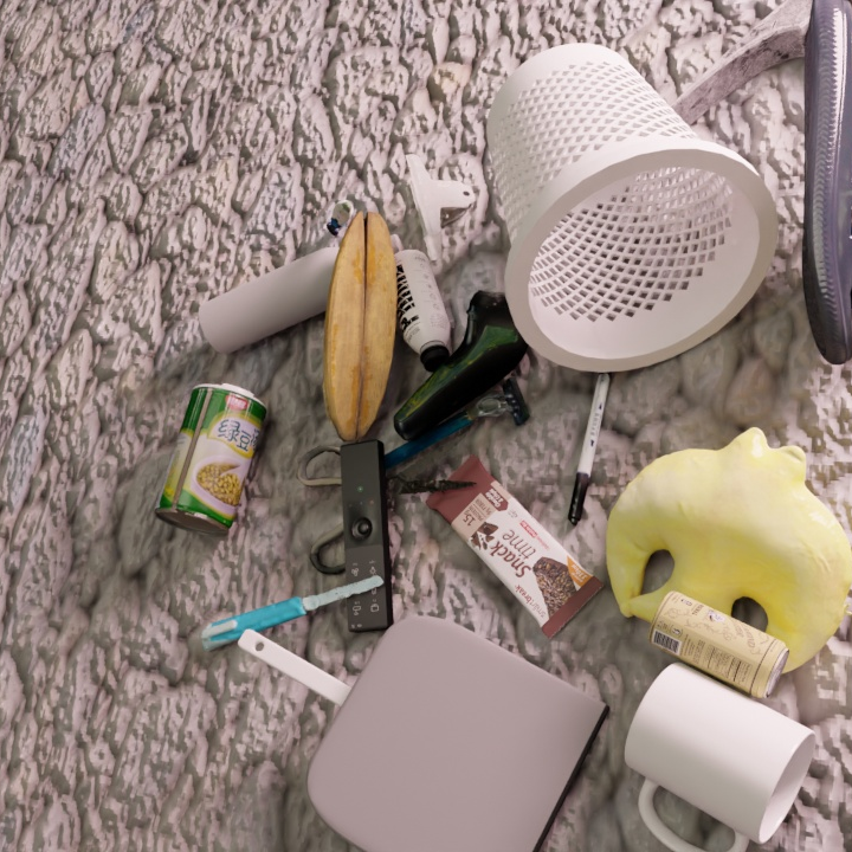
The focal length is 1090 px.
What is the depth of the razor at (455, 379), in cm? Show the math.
Edges: (503, 295), (407, 440)
Real size across the view ≈ 13.9 cm
Size in pixels = √((503 − 407)² + (440 − 295)²) = 174 px
Depth = focal length × real size ÷ size in pixels = 1090 × 13.9 ÷ 174 = 87.1 cm
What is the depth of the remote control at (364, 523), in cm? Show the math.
Edges: (362, 441), (370, 630)
Real size across the view ≈ 14.9 cm
Size in pixels = √((370 − 362)² + (630 − 441)²) = 189 px
Depth = focal length × real size ÷ size in pixels = 1090 × 14.9 ÷ 189 = 85.9 cm
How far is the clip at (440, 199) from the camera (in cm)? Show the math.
Edges: (408, 154), (439, 265)
Real size across the view ≈ 10.5 cm
Size in pixels = √((439 − 408)² + (265 − 154)²) = 115 px
Depth = focal length × real size ÷ size in pixels = 1090 × 10.5 ÷ 115 = 99.5 cm
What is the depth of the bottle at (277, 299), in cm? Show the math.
Edges: (199, 327), (335, 265)
Real size across the view ≈ 13.5 cm
Size in pixels = √((335 − 199)² + (327 − 265)²) = 149 px
Depth = focal length × real size ÷ size in pixels = 1090 × 13.5 ÷ 149 = 98.8 cm
